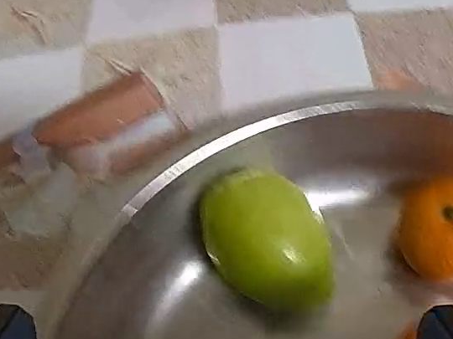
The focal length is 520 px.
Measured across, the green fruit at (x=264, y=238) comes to 4 centimeters.
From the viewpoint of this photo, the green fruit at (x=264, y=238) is 16 centimeters away.
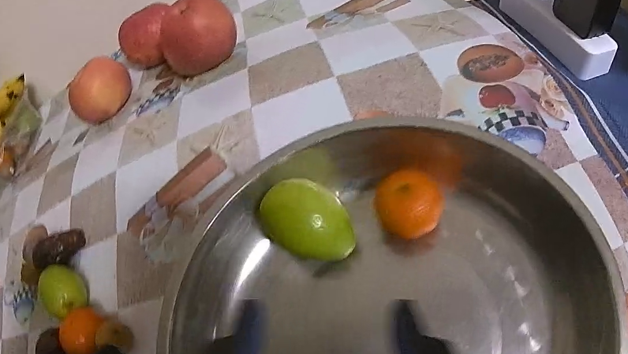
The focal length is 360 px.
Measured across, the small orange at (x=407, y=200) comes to 4 centimeters.
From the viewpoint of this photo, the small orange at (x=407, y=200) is 17 centimeters away.
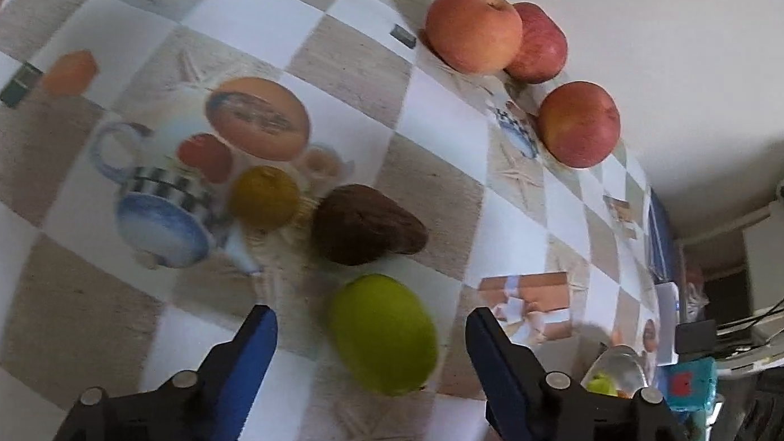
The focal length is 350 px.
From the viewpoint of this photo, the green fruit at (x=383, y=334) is 12 centimeters away.
